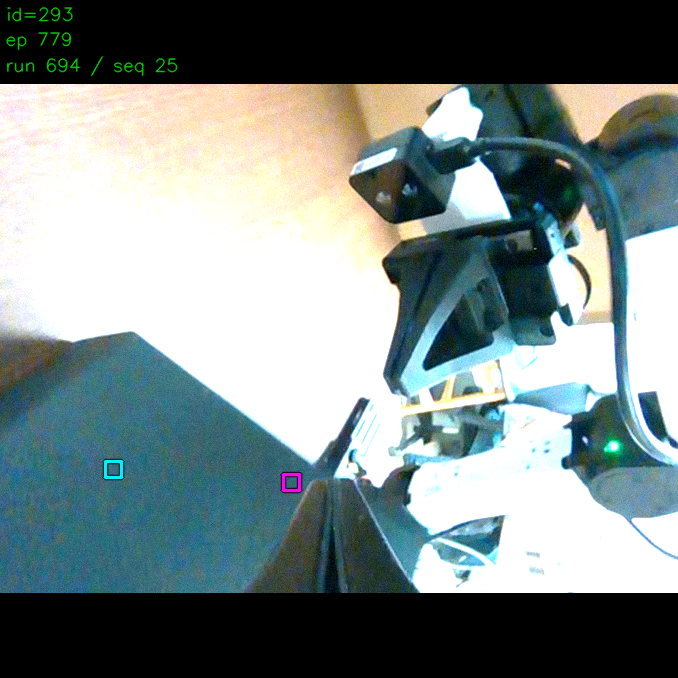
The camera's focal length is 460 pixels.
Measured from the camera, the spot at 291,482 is 42.0 cm away.
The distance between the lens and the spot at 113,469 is 29.9 cm.
